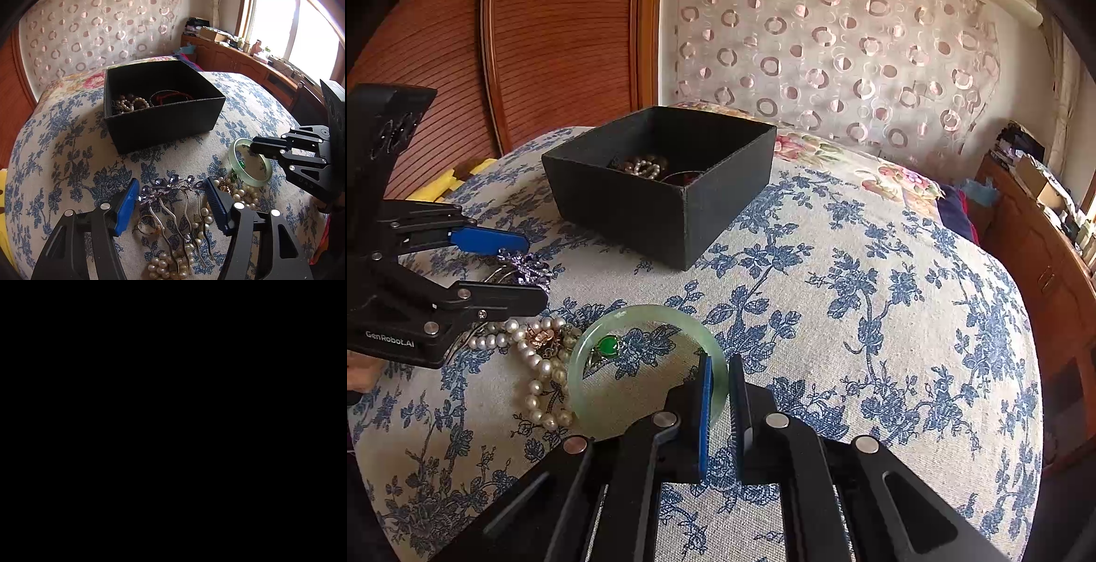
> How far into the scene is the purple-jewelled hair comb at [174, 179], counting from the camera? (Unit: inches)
5.3
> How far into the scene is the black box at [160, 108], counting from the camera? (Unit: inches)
4.4
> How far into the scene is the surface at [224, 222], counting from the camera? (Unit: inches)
2.5
